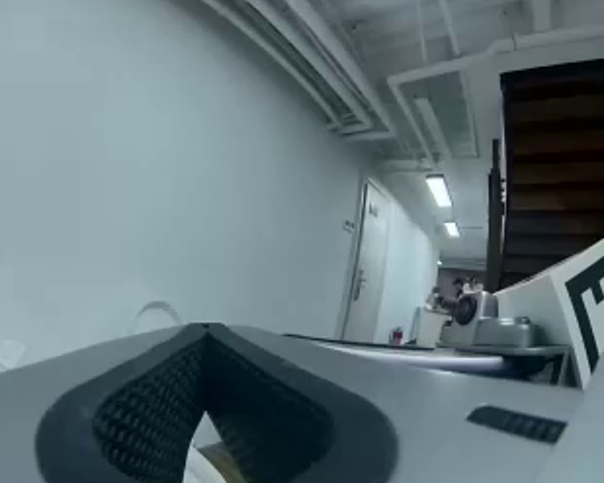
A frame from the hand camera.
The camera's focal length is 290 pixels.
What distance is the spot at pixel 401,397 from the camera at (cm)? Tell me briefly.
Answer: 7.4 cm.
what is distance between the spot at pixel 245,96 and the spot at pixel 368,313
[cm] Tell me briefly.
Answer: Around 285.2 cm.
How far apart, point to point, are the spot at pixel 135,42 and the spot at pixel 401,397 (cm)? Tell me briefly.
Answer: Approximately 148.4 cm.
Need depth of the spot at pixel 245,96 from the camera. [cm] Tell me briefly.
Answer: 161.5 cm or so.
Does the camera see the spot at pixel 14,71 at a greater distance than the spot at pixel 135,42? Return a boolean.
Answer: false
